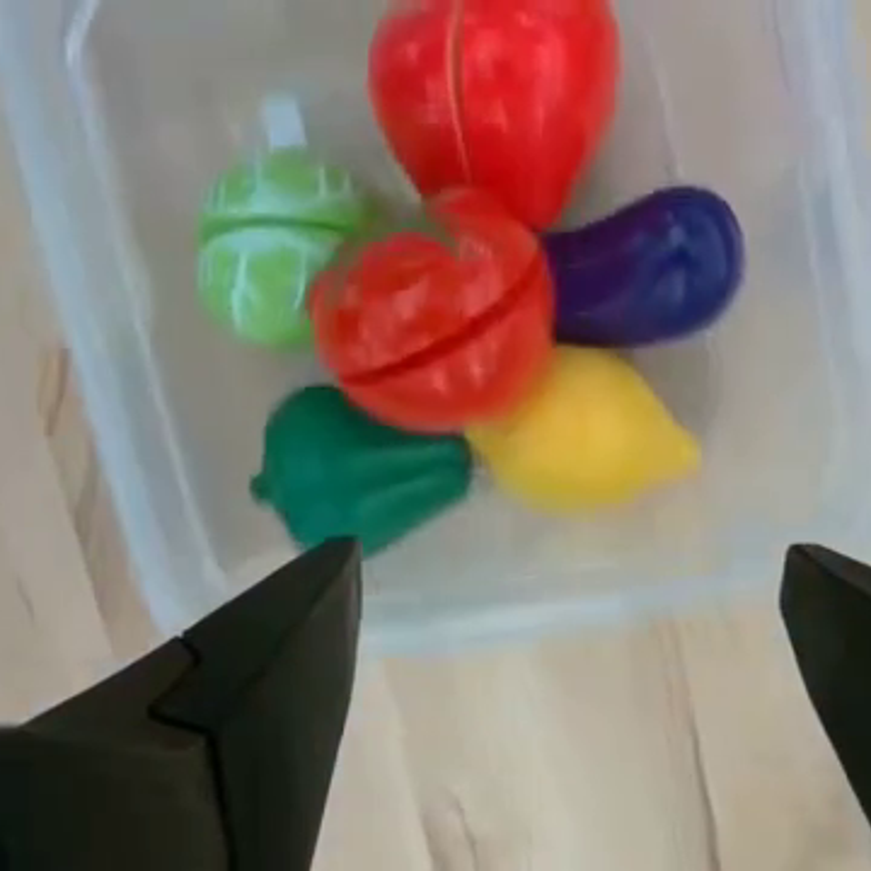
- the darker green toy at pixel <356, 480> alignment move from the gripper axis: 4 centimetres to the left; 2 centimetres down
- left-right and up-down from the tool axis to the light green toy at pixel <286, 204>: 6 centimetres to the left; 4 centimetres up
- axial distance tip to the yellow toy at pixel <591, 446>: 8 centimetres
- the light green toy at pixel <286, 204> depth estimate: 19 centimetres
